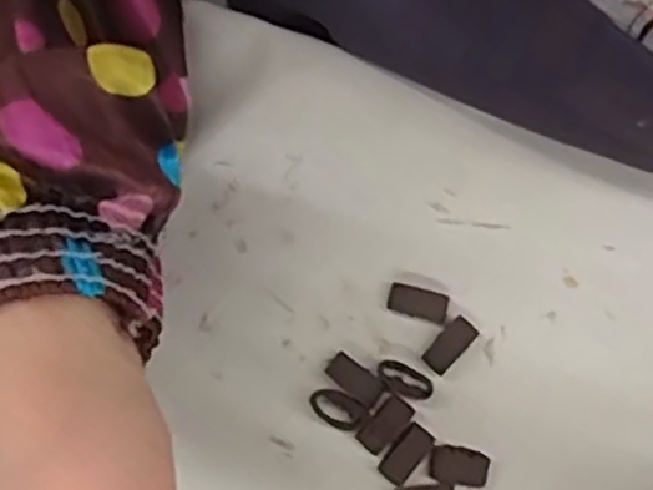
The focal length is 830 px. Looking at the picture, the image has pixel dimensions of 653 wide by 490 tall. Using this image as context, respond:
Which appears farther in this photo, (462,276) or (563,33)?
(462,276)

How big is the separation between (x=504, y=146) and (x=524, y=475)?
116mm

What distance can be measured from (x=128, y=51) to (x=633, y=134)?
15.0cm

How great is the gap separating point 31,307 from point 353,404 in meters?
0.130

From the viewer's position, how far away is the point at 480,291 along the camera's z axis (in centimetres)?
29.5

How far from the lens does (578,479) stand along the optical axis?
11.04 inches

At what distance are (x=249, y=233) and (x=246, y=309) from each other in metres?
0.028

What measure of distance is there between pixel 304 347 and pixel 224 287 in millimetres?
36

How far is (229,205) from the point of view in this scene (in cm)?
30.8

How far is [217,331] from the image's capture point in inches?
11.93

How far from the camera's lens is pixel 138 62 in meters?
0.215

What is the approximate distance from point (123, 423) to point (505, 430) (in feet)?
0.485

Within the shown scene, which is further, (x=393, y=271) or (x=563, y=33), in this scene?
(x=393, y=271)

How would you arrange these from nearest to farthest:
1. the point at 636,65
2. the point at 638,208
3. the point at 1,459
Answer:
1. the point at 1,459
2. the point at 636,65
3. the point at 638,208

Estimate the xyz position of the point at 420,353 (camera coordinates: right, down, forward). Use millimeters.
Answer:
(33, 38, 293)

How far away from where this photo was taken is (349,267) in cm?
29.9

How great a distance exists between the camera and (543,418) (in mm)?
286

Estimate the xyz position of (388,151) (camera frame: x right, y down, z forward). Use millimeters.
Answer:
(23, -34, 304)

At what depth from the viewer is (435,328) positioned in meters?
0.293

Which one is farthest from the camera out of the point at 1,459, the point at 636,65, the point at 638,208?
the point at 638,208

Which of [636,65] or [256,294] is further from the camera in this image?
[256,294]

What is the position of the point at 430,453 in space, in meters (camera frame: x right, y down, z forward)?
(0.036, 0.071, 0.283)

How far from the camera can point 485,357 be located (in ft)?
0.955
